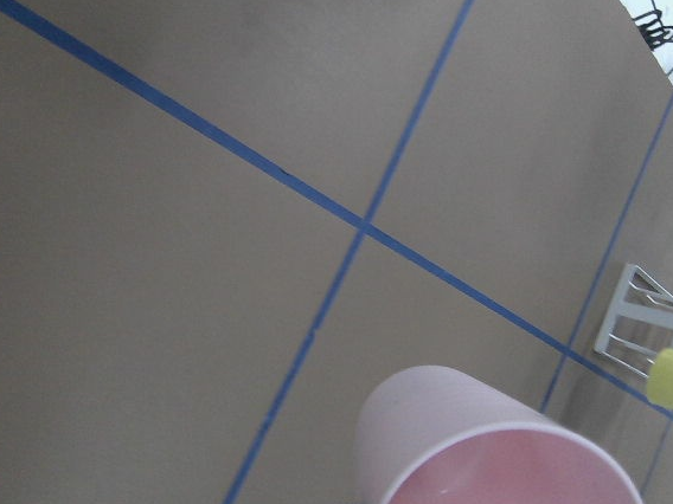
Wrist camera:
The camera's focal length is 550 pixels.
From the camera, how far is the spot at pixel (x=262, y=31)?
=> Roughly 40.3 cm
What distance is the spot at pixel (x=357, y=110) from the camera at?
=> Roughly 46.5 cm
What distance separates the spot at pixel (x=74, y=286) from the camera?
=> Roughly 35.7 cm
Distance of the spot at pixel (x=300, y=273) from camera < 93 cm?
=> Yep
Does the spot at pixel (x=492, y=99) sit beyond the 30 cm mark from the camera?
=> Yep
